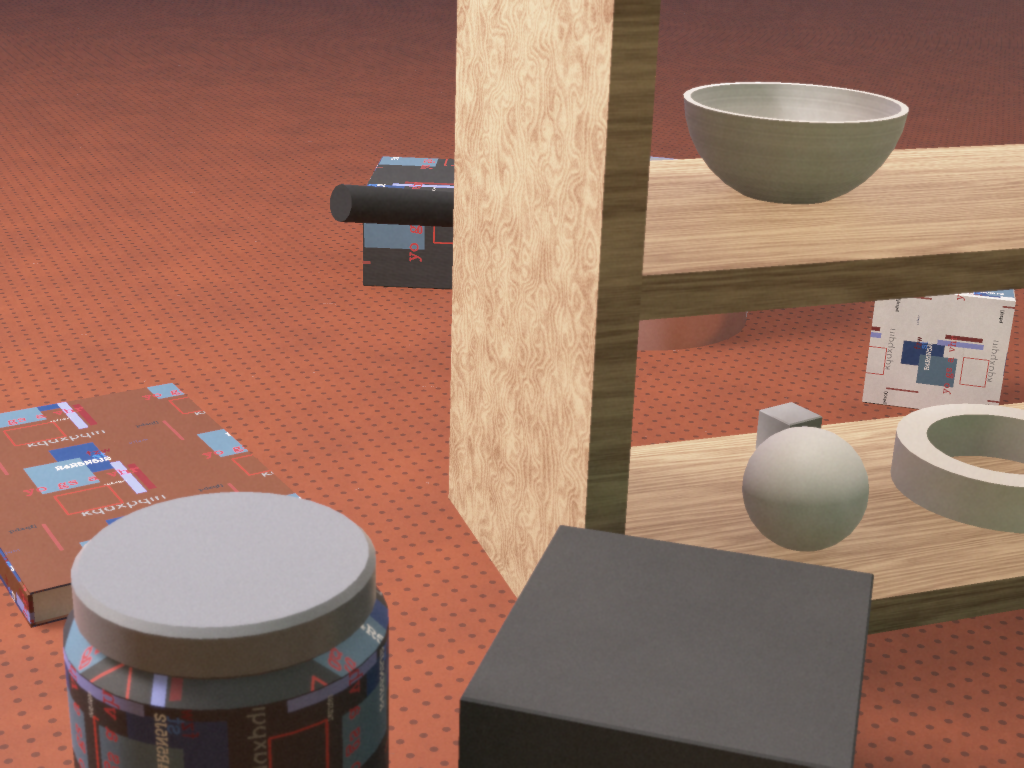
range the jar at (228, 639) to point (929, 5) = 292.0 centimeters
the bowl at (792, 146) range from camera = 60.3 centimeters
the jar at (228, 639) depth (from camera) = 35.3 centimeters
